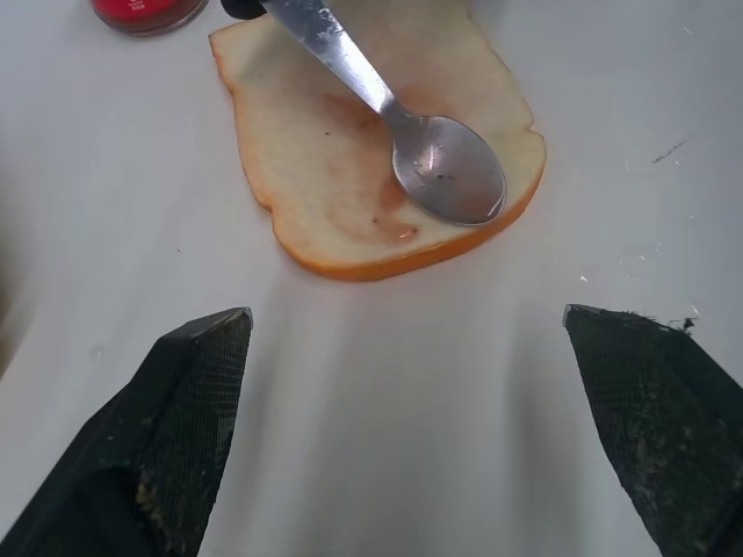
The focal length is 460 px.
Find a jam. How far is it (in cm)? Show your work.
Position in the image: (141, 17)
Opposite edges: (100, 17), (192, 17)
Span in pixels = 192 - 100 = 92 px
Actual span ~ 4.0 cm
Distance = focal length * actual span / span in pixels = 460 * 4.0 / 92 = 20.0 cm
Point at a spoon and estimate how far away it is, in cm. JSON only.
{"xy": [447, 168], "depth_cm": 14.7}
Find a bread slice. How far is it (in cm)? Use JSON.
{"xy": [316, 150], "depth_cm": 16.1}
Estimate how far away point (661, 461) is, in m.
0.070
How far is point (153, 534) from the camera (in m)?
0.060
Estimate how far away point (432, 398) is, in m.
0.132
